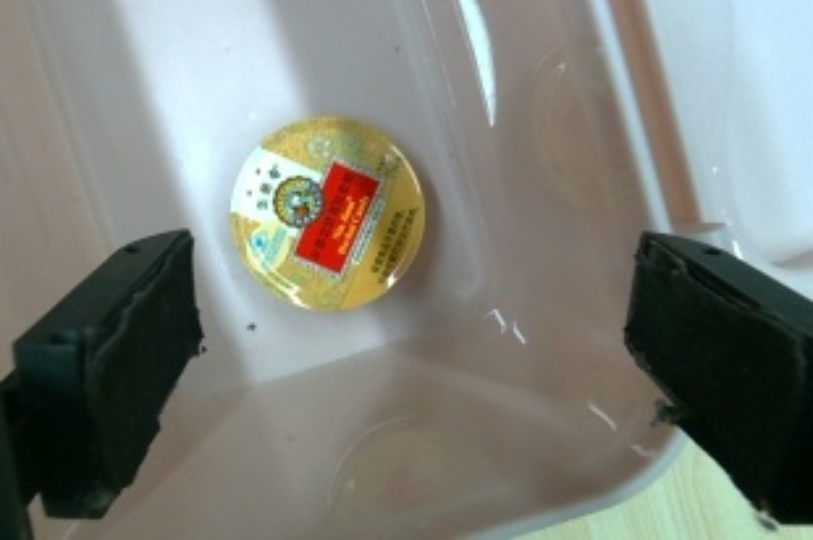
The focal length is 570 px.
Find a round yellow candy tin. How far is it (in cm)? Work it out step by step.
Position in the image: (326, 197)
Endpoints: (260, 281), (395, 145)
Size in pixels = sqrt((395 - 260)**2 + (281 - 145)**2) = 192 px
True size ~ 6.8 cm
Depth = focal length * true size / size in pixels = 570 * 6.8 / 192 = 20.2 cm
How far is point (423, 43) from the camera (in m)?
0.223
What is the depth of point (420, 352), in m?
0.227
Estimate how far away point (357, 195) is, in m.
0.202
